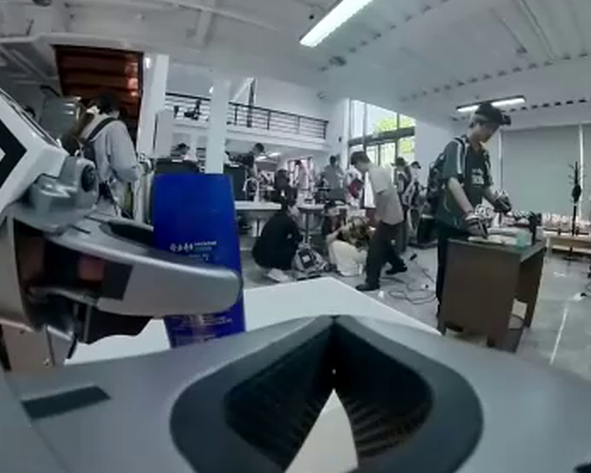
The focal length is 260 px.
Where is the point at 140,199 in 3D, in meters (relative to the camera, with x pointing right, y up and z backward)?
(-1.992, 0.403, -3.089)

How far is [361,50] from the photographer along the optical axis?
2666 millimetres

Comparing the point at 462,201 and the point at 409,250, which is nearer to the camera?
the point at 462,201

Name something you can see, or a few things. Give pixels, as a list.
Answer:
- bottle (200, 259)

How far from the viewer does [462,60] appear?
2.501 metres

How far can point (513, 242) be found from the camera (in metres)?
1.224

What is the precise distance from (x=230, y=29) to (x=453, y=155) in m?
2.929

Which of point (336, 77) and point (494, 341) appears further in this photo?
point (336, 77)

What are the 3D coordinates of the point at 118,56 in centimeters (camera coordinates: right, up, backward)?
(-257.4, 232.2, -271.7)

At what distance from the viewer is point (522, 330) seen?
1.263 metres

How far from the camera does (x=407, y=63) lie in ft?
9.491

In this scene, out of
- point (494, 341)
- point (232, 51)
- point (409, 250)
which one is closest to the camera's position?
point (494, 341)

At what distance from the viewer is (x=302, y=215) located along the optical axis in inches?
143.59

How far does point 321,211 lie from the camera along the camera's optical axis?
3567 millimetres

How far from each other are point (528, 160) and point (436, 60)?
2.900 m

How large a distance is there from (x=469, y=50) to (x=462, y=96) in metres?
1.424

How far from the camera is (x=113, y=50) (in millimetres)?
2610

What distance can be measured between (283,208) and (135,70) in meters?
2.935
